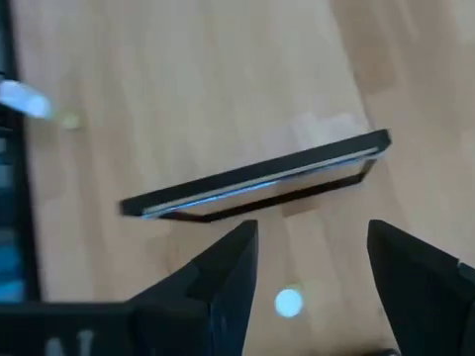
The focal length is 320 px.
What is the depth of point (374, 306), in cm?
37.2
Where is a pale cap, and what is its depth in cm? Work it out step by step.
Location: (289, 303)
Endpoints: (288, 289), (288, 317)
Size in the image = 317 - 289 = 28 px
Actual size ≈ 2.9 cm
Distance from the camera = focal length × actual size / size in the image = 320 × 2.9 / 28 = 33.1 cm
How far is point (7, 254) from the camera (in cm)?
43.0
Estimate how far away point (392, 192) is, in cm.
39.1
